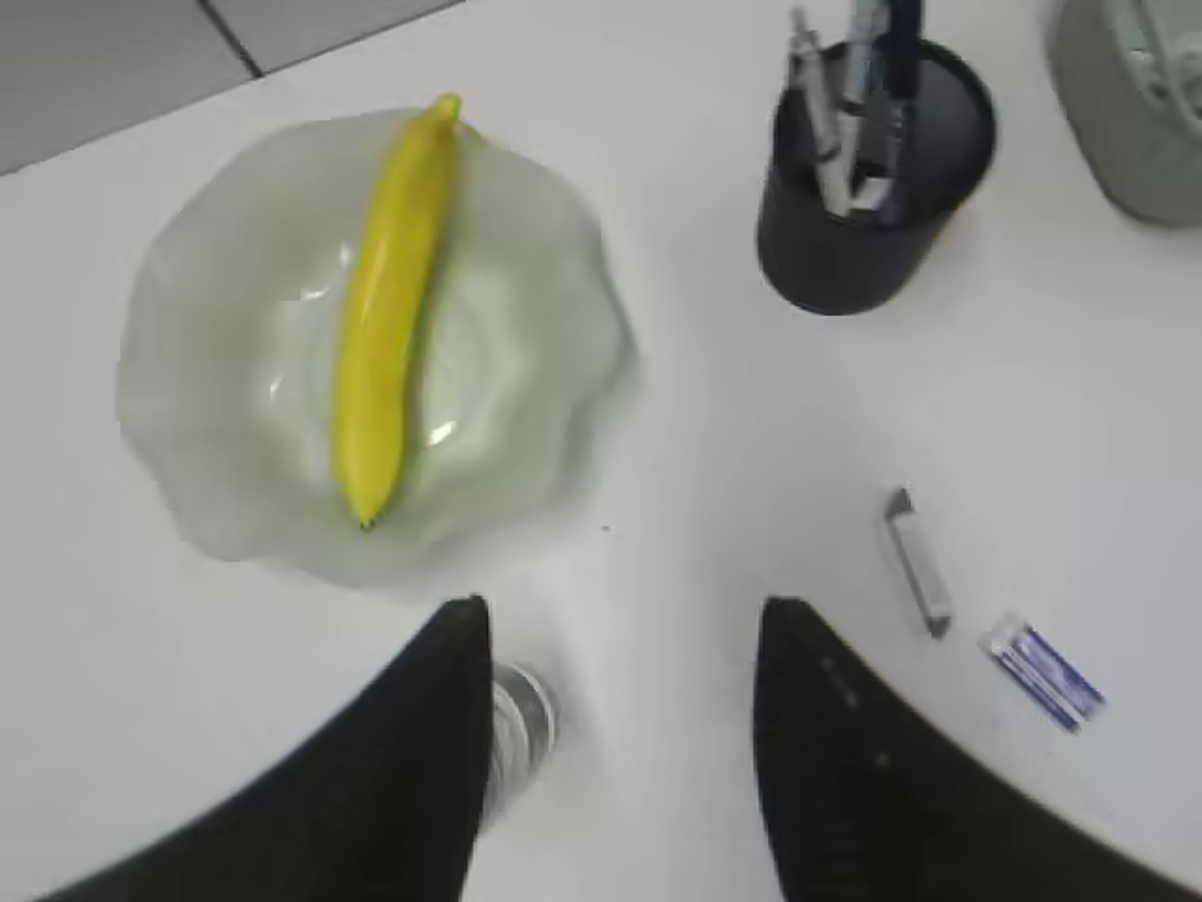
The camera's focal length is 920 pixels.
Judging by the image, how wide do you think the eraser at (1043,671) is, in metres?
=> 0.021 metres
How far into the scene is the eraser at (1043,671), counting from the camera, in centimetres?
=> 38.9 centimetres
